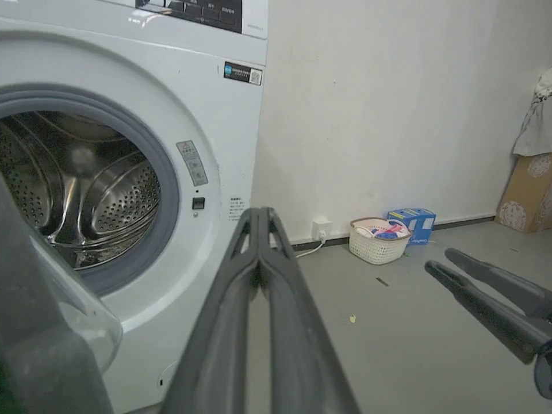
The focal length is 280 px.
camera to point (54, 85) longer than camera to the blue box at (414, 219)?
No
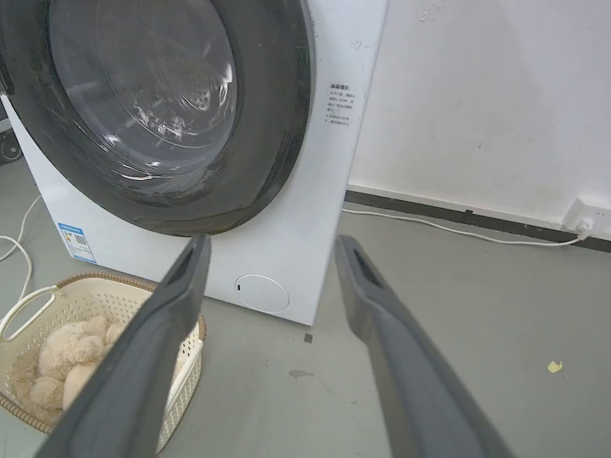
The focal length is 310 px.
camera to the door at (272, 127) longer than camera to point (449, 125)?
No
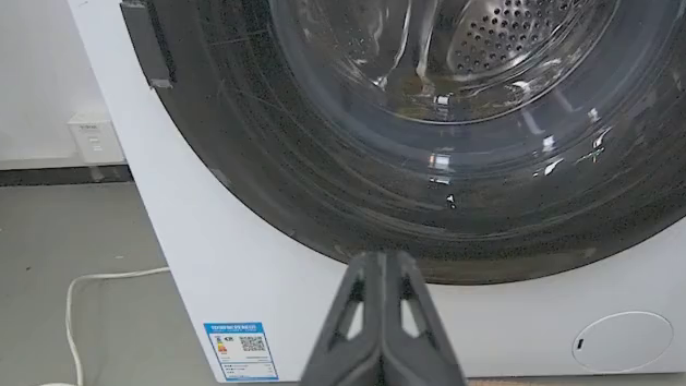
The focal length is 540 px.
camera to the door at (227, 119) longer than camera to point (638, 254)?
No
